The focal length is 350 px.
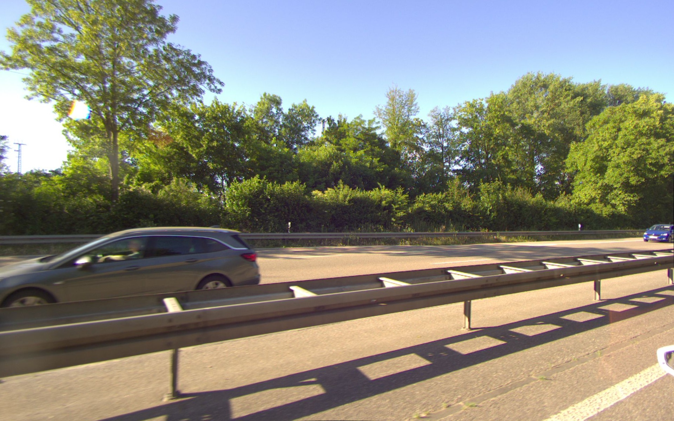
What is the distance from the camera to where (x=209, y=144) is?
28.4m

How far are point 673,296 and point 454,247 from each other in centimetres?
1180

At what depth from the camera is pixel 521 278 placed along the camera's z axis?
5436 mm

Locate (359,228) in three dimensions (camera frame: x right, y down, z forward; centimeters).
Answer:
(128, 91, 2159)

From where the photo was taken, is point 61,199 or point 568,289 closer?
point 568,289

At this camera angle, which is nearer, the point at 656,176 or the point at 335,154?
the point at 335,154

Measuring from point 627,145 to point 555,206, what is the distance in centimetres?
1579

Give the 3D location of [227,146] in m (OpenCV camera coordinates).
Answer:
(-9.76, -5.55, 30.03)

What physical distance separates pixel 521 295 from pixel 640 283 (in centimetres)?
371

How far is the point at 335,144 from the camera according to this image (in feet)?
133

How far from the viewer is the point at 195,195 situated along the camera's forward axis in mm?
19015

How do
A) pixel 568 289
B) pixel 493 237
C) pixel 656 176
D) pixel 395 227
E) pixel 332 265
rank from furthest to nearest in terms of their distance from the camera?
pixel 656 176 → pixel 493 237 → pixel 395 227 → pixel 332 265 → pixel 568 289

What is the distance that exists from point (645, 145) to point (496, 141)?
1855 cm

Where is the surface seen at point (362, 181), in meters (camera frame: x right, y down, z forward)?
(2.59, -3.37, 38.48)

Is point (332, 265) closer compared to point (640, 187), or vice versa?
point (332, 265)

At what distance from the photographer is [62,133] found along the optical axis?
31.1 metres

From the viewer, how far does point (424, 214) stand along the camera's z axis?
2547 centimetres

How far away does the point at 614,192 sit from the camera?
4245 cm

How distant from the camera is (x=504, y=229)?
26.5 meters

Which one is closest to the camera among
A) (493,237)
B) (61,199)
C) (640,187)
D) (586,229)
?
(61,199)

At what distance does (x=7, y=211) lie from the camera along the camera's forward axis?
15102 mm

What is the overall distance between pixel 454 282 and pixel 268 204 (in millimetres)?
16601

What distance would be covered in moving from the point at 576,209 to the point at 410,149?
28716mm
